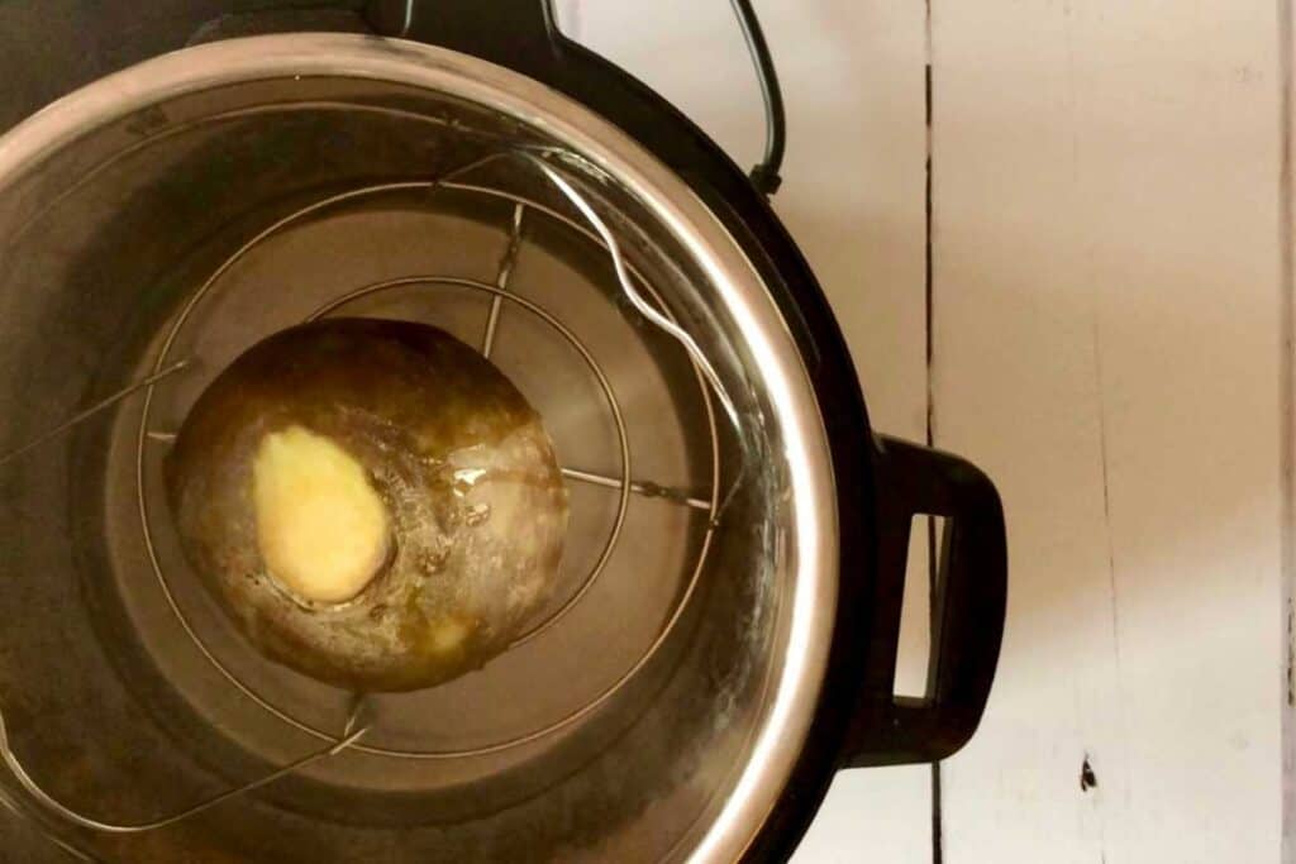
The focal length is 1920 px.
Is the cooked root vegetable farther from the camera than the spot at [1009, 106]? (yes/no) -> No
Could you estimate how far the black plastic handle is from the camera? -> ~54.7 cm
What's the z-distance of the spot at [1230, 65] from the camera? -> ~62.6 cm
